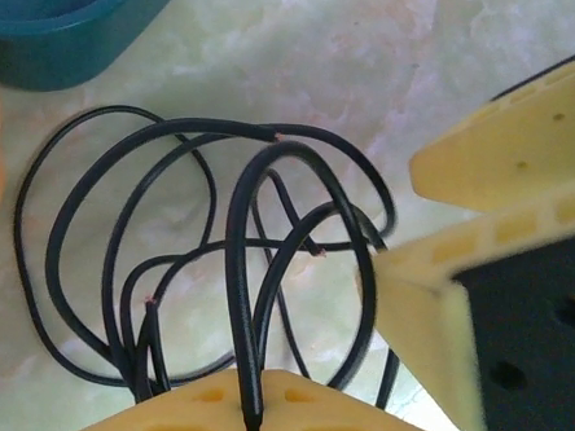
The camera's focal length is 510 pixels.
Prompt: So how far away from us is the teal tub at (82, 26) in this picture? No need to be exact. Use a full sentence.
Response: Measured from the camera, the teal tub at (82, 26) is 18 cm away.

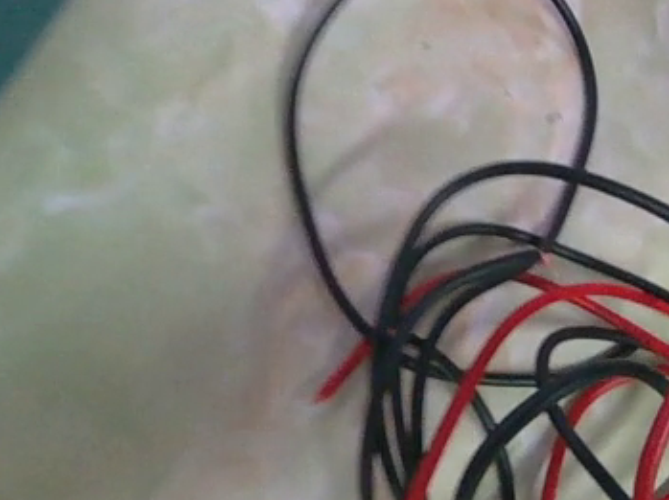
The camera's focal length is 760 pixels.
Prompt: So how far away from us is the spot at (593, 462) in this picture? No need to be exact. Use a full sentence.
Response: Measured from the camera, the spot at (593, 462) is 17 cm away.

